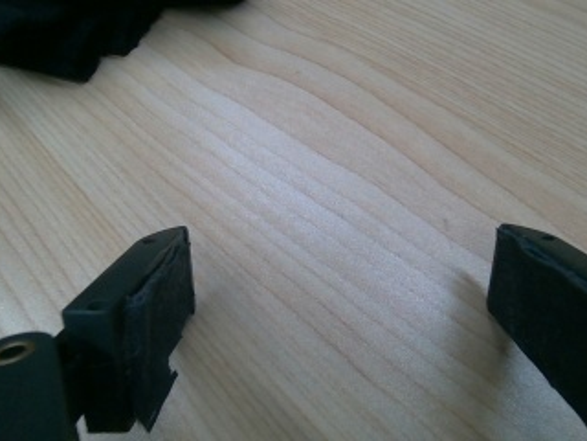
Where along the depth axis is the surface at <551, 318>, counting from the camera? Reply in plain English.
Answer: Somewhere near 6.8 centimeters.
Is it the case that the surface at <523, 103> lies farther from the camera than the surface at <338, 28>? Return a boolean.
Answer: False
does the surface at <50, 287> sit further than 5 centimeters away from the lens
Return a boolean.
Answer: True
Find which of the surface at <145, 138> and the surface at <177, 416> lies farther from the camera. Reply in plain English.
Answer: The surface at <145, 138> lies farther out.
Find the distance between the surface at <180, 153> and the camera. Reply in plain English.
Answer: Around 12.8 centimeters.
